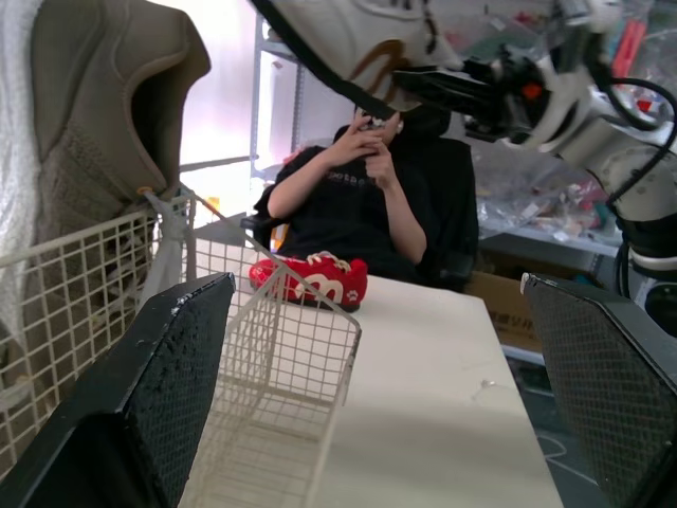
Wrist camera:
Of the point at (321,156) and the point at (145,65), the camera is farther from the point at (321,156).
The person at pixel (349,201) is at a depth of 118.8 cm.
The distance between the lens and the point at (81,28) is 18.9 cm.
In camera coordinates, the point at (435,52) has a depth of 26.3 cm.
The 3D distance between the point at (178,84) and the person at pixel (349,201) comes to 96.9 cm.
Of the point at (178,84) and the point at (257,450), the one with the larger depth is the point at (257,450).
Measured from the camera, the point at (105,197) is 21.4 cm away.
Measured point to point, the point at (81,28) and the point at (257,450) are 28.7 cm apart.
